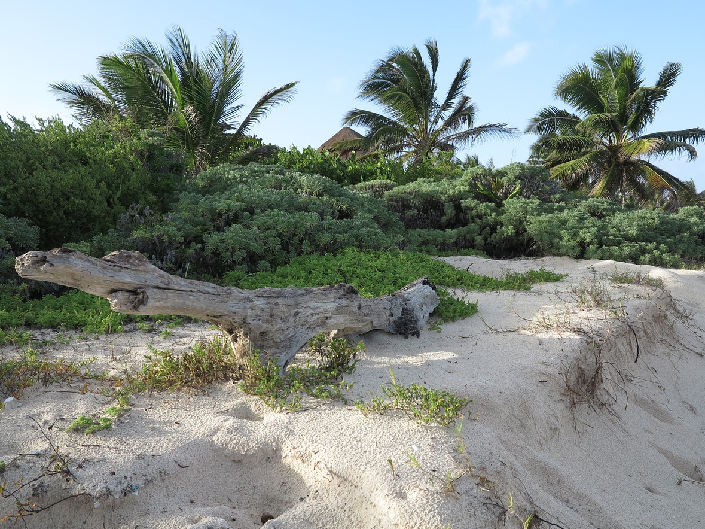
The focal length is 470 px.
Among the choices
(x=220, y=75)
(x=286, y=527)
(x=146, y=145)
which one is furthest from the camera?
(x=220, y=75)

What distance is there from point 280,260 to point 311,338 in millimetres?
2988

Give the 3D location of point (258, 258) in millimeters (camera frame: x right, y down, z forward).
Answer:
(-1331, -90, 6589)

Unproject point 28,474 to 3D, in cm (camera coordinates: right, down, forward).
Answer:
(-155, 100, 224)

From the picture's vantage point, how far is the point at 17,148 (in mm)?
6676

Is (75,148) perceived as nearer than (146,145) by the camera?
Yes

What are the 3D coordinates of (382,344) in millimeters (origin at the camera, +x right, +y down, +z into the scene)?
(277, 734, 4318)

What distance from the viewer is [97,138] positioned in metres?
8.44

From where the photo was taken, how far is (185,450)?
255 centimetres

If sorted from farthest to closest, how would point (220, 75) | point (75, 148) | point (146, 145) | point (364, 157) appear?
point (364, 157) → point (220, 75) → point (146, 145) → point (75, 148)

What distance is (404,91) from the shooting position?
21.1 meters

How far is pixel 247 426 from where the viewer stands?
2.75m

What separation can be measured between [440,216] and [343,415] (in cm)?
878

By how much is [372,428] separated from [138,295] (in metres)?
1.58

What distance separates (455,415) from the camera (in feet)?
9.12

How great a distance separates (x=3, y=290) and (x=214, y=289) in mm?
3312

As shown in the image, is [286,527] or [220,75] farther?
[220,75]

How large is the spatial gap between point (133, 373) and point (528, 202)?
883cm

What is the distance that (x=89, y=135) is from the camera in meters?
8.05

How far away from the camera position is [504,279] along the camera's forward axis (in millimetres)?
6750

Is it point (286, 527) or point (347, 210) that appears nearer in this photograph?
point (286, 527)

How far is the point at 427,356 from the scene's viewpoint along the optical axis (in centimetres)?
401

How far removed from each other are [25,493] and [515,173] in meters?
11.1
